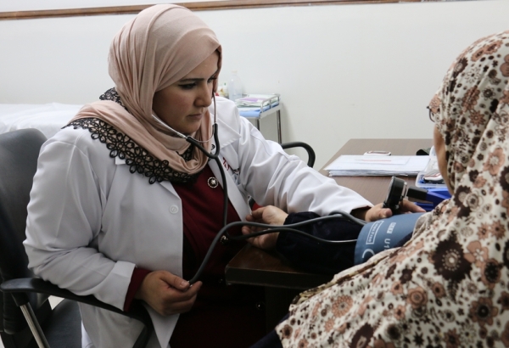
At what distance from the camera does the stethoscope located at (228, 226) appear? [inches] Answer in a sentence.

The z-distance from the camera to the stethoscope located at (228, 226) is 67.6 in.

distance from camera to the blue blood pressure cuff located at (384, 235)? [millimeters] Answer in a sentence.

The distance between the lens and the blue blood pressure cuff located at (384, 235) is 1533 mm.

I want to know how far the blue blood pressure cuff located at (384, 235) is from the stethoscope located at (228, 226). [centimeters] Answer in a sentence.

Measured point to point, the blue blood pressure cuff located at (384, 235) and the stethoscope located at (228, 226) are 34.6 cm apart.

